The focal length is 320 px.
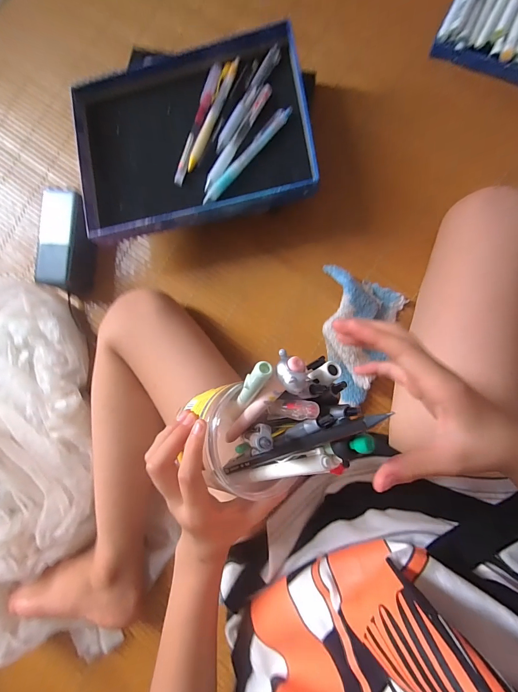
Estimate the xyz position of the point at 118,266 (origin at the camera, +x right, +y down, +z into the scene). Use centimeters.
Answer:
(-20.6, -11.7, 46.9)

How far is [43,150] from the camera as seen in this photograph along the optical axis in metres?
0.486

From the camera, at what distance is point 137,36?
466mm

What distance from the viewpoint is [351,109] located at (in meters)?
0.429

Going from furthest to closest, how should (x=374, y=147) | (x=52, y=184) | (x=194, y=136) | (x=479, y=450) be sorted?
1. (x=52, y=184)
2. (x=374, y=147)
3. (x=194, y=136)
4. (x=479, y=450)

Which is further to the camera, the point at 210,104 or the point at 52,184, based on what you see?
the point at 52,184

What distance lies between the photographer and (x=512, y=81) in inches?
15.09

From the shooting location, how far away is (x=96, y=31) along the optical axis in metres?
0.474

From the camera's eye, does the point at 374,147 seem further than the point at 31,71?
No

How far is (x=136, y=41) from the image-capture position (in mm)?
466

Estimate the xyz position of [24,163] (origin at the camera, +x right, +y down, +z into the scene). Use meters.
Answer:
(-0.361, -0.279, 0.492)

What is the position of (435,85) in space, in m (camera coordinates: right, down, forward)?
(0.222, -0.327, 0.404)

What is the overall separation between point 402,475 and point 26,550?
18.72 inches

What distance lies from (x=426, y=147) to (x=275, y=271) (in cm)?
25.2

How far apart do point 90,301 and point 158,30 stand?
40.6cm

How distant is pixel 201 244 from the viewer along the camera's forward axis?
429 mm

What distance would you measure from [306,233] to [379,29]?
0.275 metres

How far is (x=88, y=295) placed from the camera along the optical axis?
47.6 centimetres

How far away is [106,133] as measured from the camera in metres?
0.396

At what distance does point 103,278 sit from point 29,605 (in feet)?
1.402

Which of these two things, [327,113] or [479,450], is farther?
[327,113]

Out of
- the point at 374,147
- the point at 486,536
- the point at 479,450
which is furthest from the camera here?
the point at 374,147

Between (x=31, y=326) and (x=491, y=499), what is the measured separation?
550 mm
